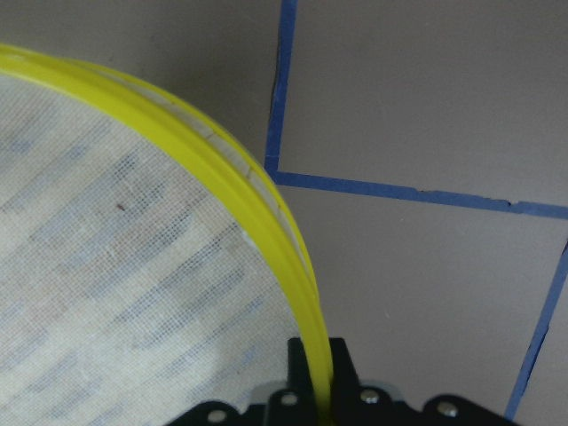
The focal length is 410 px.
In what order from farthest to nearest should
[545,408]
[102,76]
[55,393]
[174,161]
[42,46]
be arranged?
[545,408], [42,46], [55,393], [174,161], [102,76]

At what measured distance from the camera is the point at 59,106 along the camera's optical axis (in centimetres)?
13.6

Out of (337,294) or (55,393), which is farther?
(337,294)

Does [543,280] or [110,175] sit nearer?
[110,175]

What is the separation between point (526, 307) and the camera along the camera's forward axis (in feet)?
1.093

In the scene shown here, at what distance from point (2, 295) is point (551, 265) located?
35.7 cm

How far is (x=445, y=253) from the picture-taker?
31.8 cm

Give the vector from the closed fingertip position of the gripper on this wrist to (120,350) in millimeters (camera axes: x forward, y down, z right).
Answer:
(6, -4, -79)

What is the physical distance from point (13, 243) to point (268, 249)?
0.101 meters

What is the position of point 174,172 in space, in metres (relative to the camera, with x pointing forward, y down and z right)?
(0.143, -0.013, -0.040)

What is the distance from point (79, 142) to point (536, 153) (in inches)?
11.60

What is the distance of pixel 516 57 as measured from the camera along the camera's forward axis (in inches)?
10.85

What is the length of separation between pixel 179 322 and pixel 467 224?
0.234 meters

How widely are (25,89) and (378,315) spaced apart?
11.21 inches

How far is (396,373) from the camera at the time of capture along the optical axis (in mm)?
352

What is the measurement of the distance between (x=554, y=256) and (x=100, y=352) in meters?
0.323

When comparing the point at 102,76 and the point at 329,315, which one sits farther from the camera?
the point at 329,315

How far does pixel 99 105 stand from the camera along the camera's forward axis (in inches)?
4.34

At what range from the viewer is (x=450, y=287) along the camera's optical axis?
0.327 m

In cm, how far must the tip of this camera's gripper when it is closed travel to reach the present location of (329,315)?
17.7

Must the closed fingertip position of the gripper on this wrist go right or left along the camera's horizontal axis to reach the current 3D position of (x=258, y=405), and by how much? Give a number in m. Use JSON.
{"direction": "left", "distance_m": 0.020}

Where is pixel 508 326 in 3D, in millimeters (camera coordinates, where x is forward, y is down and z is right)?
(338, 96, 182)

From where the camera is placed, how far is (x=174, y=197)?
146mm

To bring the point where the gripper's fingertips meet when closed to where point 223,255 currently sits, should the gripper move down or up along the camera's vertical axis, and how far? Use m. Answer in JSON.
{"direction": "up", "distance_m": 0.043}

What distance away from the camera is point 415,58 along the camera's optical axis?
0.275 meters

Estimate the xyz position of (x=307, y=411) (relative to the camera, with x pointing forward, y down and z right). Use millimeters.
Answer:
(108, 53, 5)

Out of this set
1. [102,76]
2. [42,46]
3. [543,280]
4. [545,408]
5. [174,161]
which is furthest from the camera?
[545,408]
